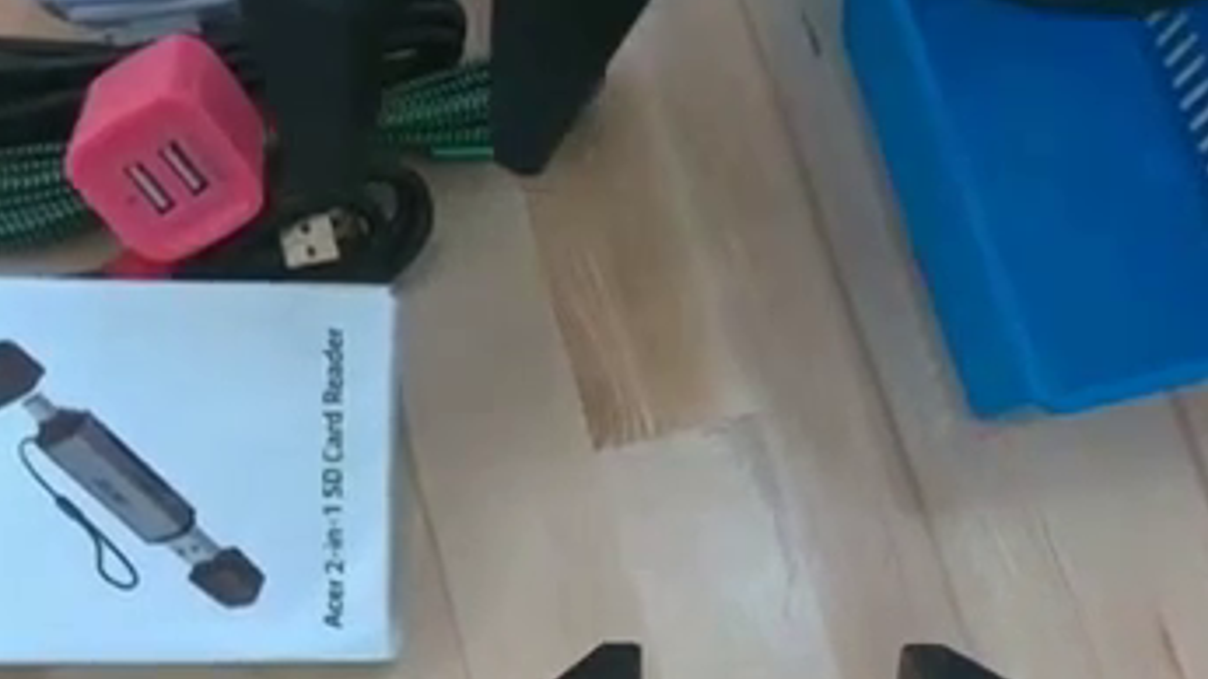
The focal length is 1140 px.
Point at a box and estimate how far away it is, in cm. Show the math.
Pixel: (120, 435)
Edge pixels: (112, 281), (112, 663)
Apparent size = 663 − 281 = 382 px
Actual size ≈ 8.3 cm
Distance from the camera = focal length × actual size ÷ apparent size = 1140 × 8.3 ÷ 382 = 24.8 cm
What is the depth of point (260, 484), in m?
0.25
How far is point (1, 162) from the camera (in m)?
0.28
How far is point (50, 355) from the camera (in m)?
0.24
